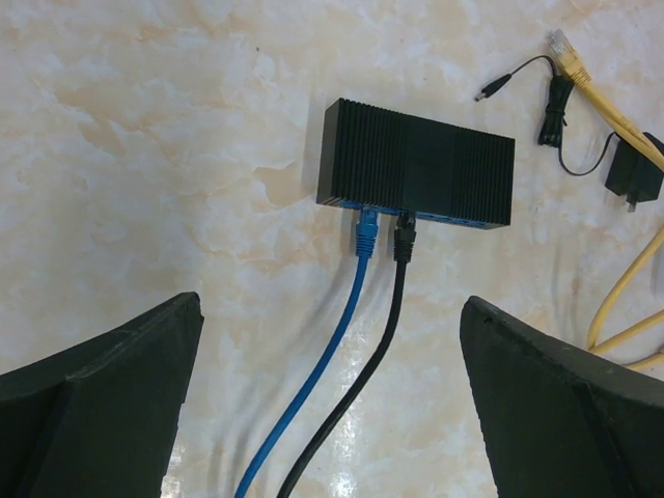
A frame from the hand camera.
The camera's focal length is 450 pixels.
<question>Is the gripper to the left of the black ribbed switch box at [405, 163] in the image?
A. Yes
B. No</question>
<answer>A. Yes</answer>
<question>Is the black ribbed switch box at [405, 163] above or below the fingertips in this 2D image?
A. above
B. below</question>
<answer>A. above</answer>
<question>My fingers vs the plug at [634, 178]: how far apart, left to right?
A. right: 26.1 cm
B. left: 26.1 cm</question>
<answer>A. right: 26.1 cm</answer>
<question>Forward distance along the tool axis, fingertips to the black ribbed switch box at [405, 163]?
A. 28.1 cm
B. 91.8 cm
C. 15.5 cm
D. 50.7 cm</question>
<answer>C. 15.5 cm</answer>
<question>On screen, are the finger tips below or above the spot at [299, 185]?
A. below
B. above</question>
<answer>A. below</answer>
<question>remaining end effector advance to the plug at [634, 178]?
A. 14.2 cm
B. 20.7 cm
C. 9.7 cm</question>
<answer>B. 20.7 cm</answer>
